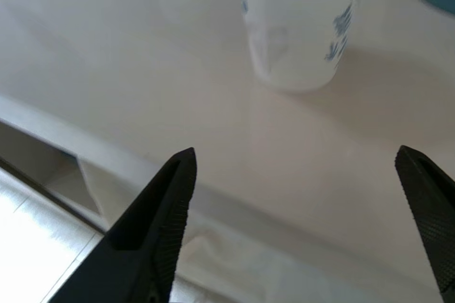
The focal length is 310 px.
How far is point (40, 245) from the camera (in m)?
1.094
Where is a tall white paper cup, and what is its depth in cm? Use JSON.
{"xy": [297, 27], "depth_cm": 14.4}
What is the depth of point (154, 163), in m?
0.177
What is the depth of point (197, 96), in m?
0.201
